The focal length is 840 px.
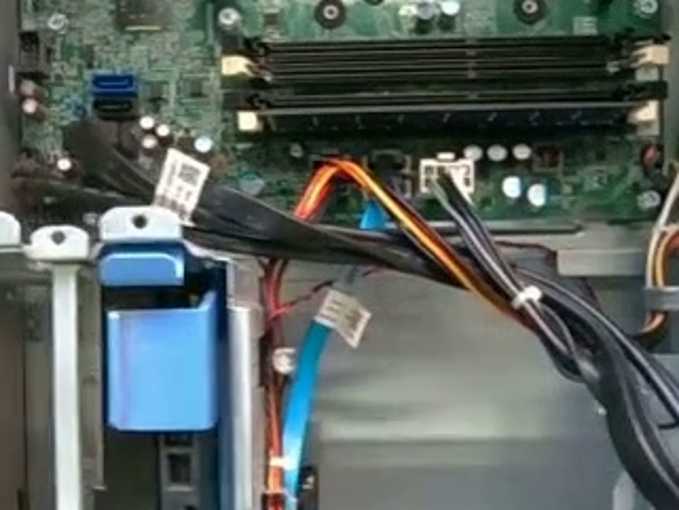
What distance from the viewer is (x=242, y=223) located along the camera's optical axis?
255mm

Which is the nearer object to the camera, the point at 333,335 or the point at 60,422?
the point at 60,422

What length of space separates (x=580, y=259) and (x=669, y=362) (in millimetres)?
60

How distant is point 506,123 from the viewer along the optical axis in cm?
31.4

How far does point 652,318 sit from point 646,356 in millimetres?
52

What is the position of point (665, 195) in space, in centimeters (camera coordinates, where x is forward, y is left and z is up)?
(32.3, -12.1, 2.2)

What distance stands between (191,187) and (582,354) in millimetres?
129

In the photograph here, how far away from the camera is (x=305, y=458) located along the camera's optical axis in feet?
1.092

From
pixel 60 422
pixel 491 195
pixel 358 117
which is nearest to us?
pixel 60 422

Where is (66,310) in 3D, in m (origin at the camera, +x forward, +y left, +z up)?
(0.181, 0.060, -0.012)

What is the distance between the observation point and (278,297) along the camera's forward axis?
10.45 inches

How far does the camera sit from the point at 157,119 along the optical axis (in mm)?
322

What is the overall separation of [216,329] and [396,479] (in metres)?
0.172

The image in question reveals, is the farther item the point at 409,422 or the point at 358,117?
the point at 409,422

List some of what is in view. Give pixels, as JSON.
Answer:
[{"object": "cables", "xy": [434, 261]}]

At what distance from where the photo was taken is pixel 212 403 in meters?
0.181

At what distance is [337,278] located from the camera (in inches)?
11.12

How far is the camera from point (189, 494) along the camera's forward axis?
0.181 m
